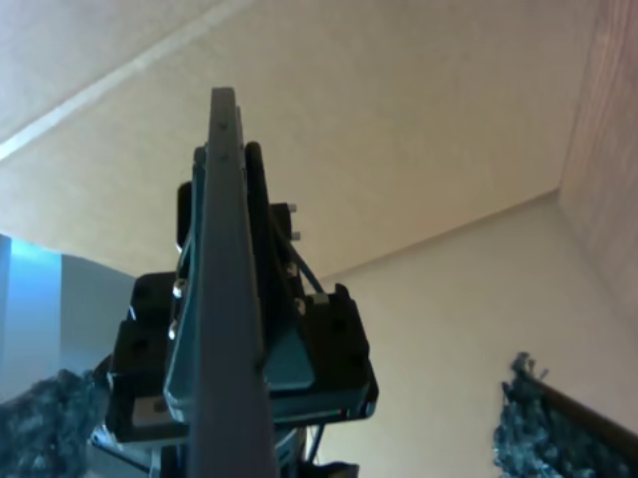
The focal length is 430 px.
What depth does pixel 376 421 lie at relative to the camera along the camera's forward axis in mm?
934

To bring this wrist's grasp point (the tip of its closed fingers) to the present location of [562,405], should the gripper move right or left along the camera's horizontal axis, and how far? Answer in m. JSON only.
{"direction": "right", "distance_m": 0.047}

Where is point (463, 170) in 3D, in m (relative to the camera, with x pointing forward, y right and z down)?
(0.719, 0.238, -0.113)

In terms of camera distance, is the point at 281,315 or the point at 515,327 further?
the point at 515,327

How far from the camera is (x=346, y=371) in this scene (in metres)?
0.162

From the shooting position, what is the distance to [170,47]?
0.370 metres

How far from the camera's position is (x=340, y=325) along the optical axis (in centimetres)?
18.7

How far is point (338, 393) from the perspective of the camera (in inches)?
6.17

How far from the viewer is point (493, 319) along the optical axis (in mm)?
907

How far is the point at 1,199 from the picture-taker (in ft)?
1.580

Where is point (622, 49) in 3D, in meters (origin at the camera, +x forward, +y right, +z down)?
(0.459, 0.318, -0.199)

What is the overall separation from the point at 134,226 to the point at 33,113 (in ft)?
0.766

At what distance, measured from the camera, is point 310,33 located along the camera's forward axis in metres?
0.399

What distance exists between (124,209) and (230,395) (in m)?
0.555

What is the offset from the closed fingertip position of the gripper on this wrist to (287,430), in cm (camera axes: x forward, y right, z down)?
(7.2, -0.8, 4.0)

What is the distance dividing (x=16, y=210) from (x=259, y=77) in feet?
1.119

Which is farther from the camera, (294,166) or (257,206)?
(294,166)

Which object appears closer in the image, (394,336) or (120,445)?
(120,445)

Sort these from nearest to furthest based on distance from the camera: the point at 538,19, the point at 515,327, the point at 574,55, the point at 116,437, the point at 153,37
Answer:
the point at 116,437 → the point at 153,37 → the point at 538,19 → the point at 574,55 → the point at 515,327

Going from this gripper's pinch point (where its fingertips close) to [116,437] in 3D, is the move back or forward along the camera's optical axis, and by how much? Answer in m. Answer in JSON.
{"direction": "forward", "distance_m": 0.059}

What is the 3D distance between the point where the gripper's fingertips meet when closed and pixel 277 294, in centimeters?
4.5

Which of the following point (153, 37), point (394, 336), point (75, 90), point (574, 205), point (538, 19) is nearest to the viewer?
point (153, 37)

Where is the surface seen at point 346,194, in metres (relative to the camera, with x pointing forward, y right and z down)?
(0.683, 0.042, -0.070)

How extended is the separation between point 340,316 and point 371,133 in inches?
16.18

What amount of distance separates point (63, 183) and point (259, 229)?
18.05 inches

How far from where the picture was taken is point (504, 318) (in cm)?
89.9

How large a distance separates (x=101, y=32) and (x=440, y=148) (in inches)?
18.24
